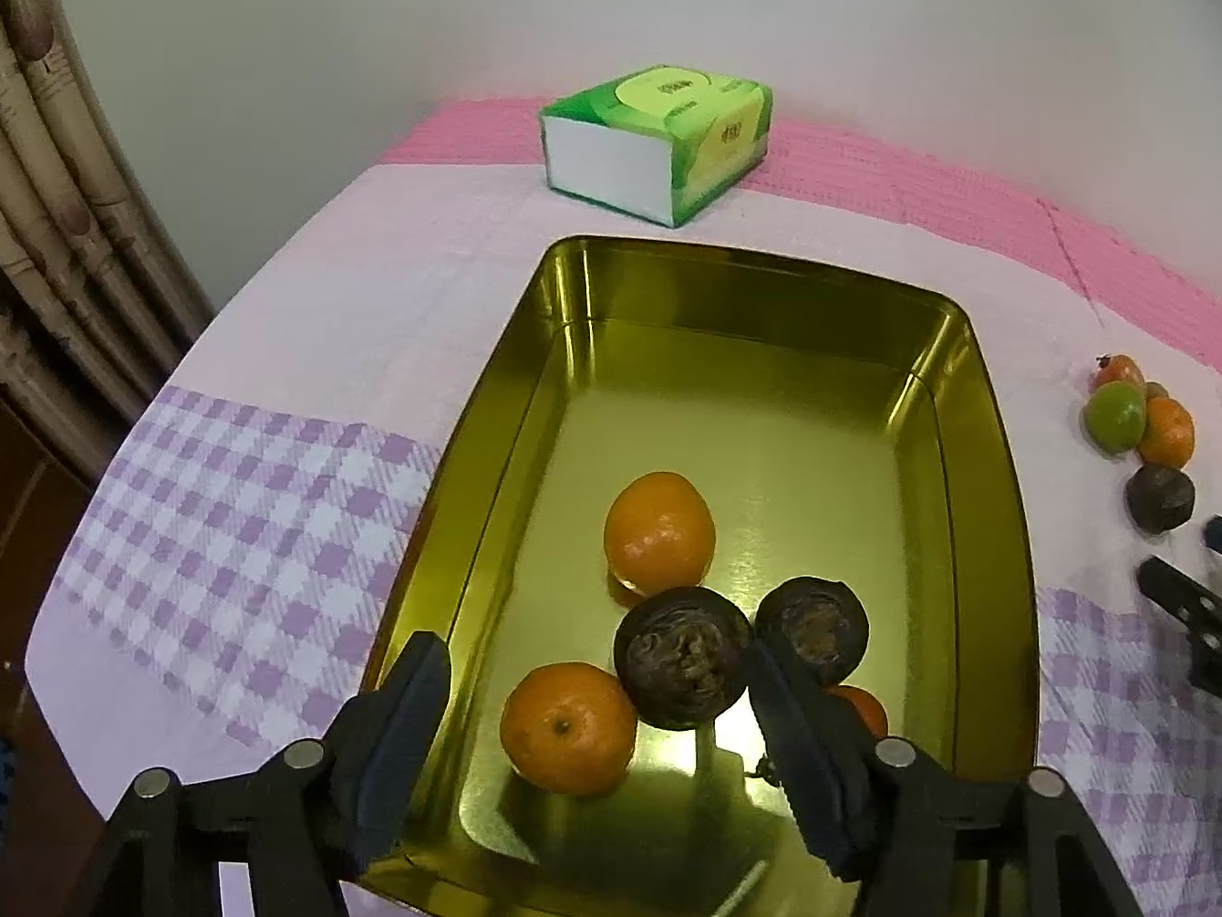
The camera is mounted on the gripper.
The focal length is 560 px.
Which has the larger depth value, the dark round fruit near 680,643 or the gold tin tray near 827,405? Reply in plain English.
Farther: the gold tin tray
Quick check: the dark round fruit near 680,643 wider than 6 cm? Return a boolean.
False
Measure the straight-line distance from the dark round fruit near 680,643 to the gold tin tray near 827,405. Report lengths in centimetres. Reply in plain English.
Best guess: 12.8 cm.
